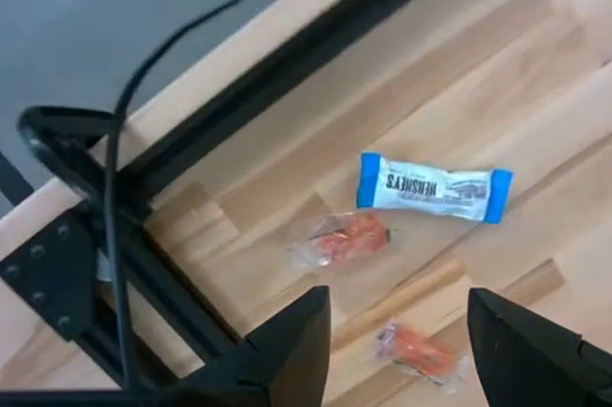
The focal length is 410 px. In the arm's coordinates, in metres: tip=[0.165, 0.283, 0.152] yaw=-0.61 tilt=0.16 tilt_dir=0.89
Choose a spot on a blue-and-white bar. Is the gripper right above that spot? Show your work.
Blue-and-white bar: at (435, 190)
Where the gripper would land: (377, 216)
Error right in the image ~ 0.034 m
Error up in the image ~ 0.018 m
Image right, in the arm's axes = (cos(yaw), sin(yaw)) = (cos(-0.61), sin(-0.61)) = (0.820, -0.573)
Image up, in the arm's axes = (-sin(yaw), cos(yaw)) = (0.573, 0.820)
Move = error right * image right + error up * image up = 0.034 * (0.820, -0.573) + 0.018 * (0.573, 0.820) = (0.038, -0.005) m
New position = tip + move = (0.165, 0.283) + (0.038, -0.005) = (0.203, 0.278) m
Length of the move = sqrt(0.038**2 + (-0.005)**2) = 0.038 m
Lined up (within 0.02 m)? 0.038 >= 0.02, so no
